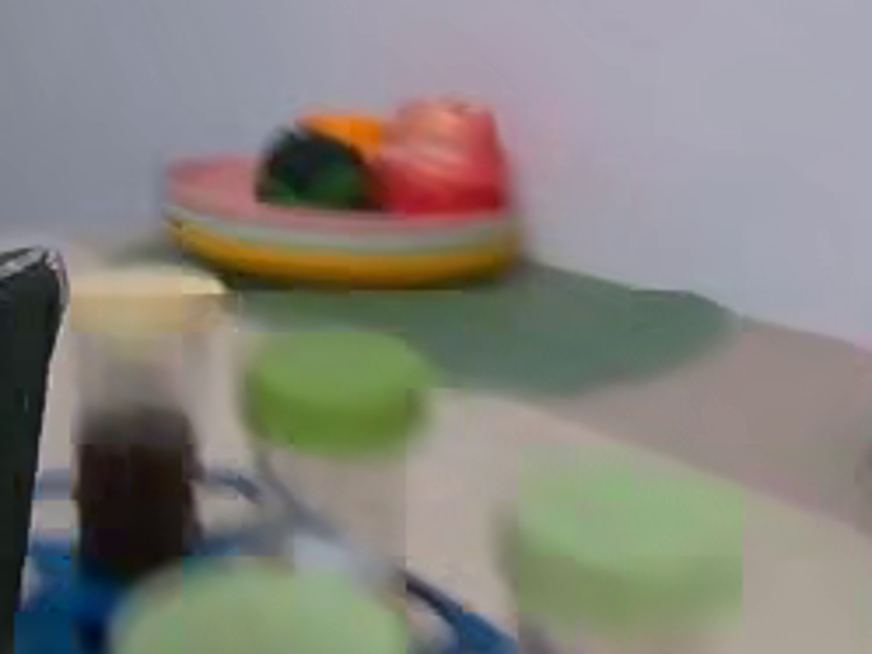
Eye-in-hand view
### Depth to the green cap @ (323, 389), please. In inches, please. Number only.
8.8

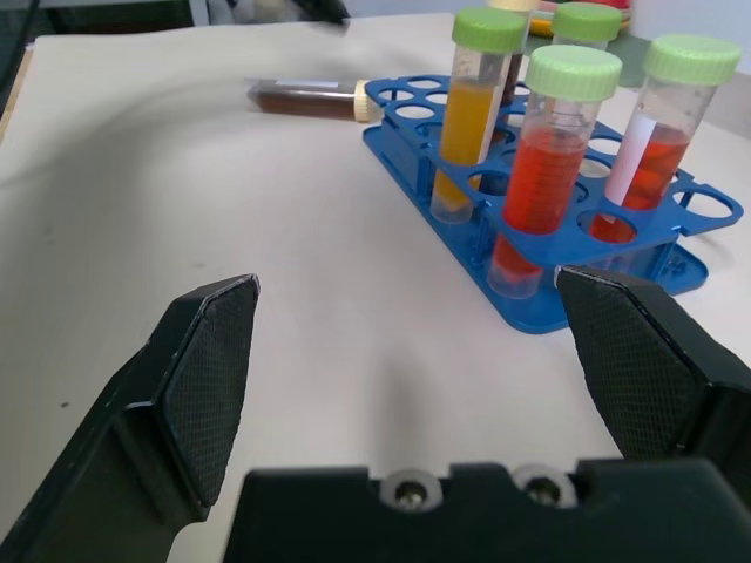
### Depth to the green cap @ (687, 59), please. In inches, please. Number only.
7.0

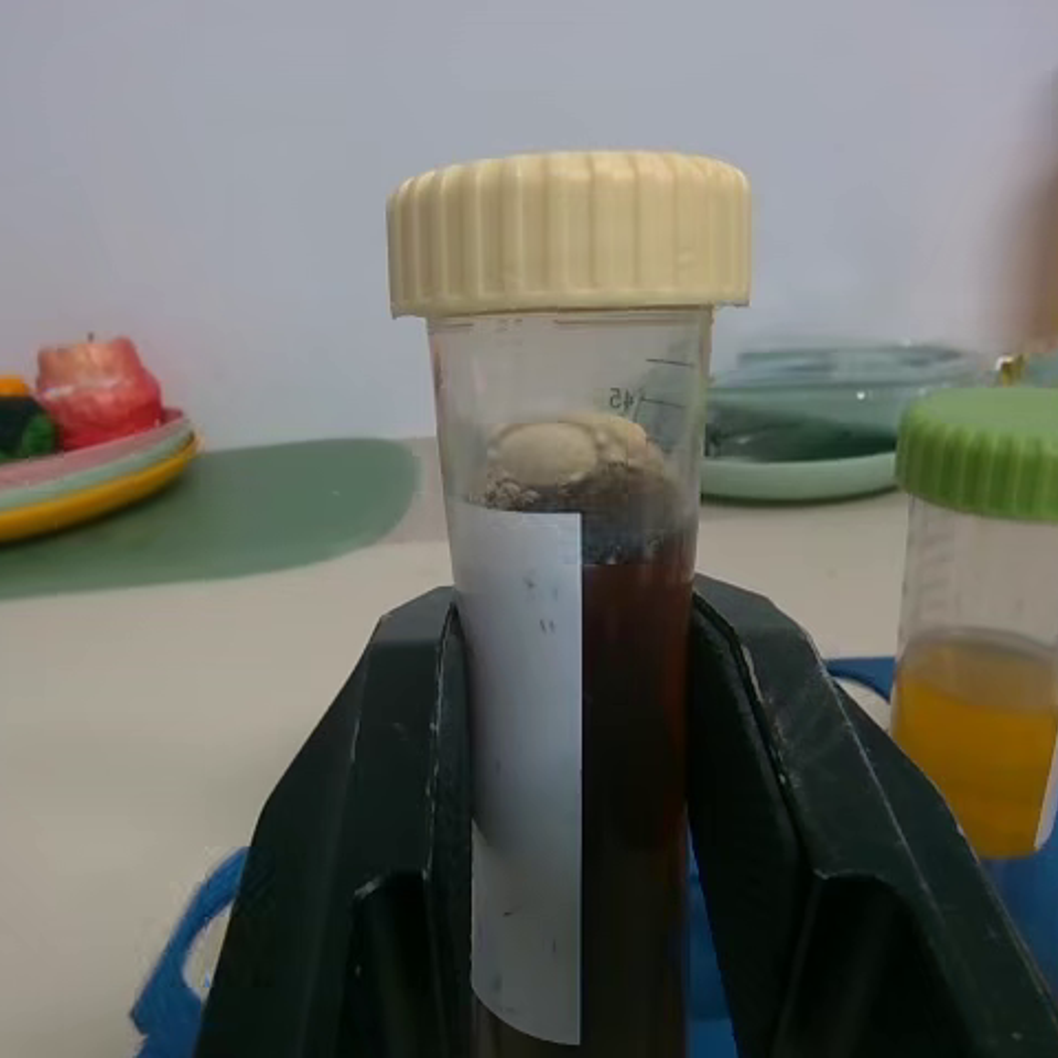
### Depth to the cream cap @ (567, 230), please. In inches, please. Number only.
2.7

